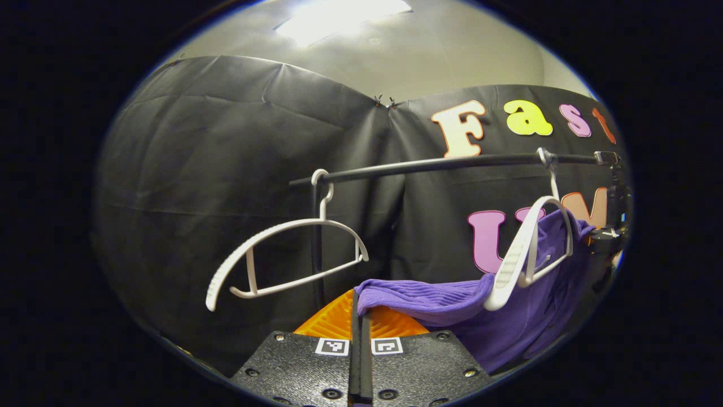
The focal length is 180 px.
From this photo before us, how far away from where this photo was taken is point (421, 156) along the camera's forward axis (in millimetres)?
802

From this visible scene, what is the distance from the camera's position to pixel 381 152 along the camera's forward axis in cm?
81.6

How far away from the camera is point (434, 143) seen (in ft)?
2.495

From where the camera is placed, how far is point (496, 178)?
539mm

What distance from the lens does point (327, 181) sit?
274 mm

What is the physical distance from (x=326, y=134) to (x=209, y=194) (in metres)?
0.444

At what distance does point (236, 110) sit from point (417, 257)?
2.934 feet

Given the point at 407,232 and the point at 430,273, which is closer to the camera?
the point at 430,273

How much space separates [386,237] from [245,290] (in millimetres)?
572

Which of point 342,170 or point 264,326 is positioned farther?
point 342,170

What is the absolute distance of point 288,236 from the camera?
45.6cm

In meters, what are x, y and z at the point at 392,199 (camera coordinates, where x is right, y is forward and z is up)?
(0.138, 0.755, 0.031)

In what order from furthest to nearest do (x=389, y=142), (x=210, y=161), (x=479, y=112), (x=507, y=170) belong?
(x=389, y=142) → (x=479, y=112) → (x=507, y=170) → (x=210, y=161)

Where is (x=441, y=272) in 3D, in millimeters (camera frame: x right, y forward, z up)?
(332, 643, -306)

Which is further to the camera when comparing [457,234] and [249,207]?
[457,234]

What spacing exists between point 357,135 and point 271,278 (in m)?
0.674

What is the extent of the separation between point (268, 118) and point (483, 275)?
0.958 metres

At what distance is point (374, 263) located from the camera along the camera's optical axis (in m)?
0.681

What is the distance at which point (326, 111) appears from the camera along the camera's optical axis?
60.1 cm

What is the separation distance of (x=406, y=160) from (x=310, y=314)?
0.846 meters

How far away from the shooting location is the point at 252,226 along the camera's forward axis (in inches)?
15.07

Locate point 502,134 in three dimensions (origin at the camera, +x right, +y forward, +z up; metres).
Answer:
(0.590, 0.518, 0.336)

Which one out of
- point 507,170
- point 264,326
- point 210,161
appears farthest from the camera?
point 507,170
